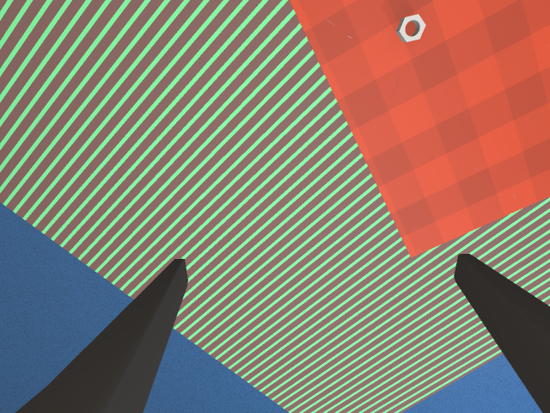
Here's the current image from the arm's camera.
how far away is the nut at column 418, row 30 from the camera in this shot
Tell me briefly.
Roughly 25.3 centimetres.
whether the surface at column 9, row 329 is farther from the viewer than the surface at column 387, row 91
Yep.
Give me the depth of the surface at column 33, row 359. Answer in a sentence.
The depth is 127.8 centimetres.
Which one's further back, the surface at column 200, row 309 or the surface at column 126, row 16? Answer in a sentence.
The surface at column 200, row 309 is further.
what is distance between the surface at column 9, row 329 and the nut at column 418, row 30
Tell me briefly.
150.3 centimetres or so.
